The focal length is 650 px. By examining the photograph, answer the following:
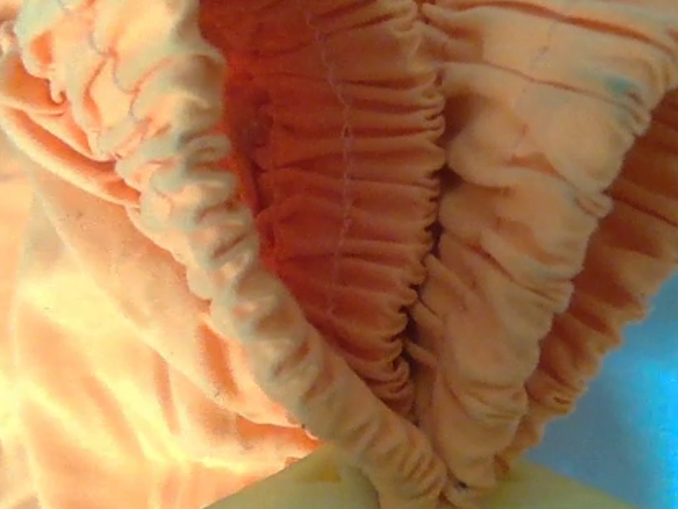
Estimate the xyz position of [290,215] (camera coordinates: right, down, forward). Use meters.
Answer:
(-0.006, -0.005, 0.086)

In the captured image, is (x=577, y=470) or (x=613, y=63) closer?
(x=613, y=63)

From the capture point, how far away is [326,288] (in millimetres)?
80

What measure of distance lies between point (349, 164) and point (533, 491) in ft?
0.148

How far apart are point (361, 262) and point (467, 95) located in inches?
0.93

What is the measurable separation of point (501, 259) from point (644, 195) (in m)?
0.026

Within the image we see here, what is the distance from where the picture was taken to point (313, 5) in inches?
3.08

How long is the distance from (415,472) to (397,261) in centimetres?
2.4

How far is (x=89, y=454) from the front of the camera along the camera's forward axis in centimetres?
14.6

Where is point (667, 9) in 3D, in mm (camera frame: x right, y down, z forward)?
(35, -26, 64)

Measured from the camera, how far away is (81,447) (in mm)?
147

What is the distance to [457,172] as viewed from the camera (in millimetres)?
75

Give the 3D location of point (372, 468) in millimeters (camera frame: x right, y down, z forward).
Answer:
(4, 22, 66)

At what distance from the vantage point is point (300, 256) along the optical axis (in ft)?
0.274

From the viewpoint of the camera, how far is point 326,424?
2.54 inches

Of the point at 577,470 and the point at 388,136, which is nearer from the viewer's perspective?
the point at 388,136

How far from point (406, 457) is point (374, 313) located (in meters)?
0.018

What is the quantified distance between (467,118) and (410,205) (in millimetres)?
12

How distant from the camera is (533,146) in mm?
66

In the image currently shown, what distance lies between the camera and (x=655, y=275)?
0.258ft

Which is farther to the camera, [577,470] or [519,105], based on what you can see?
[577,470]
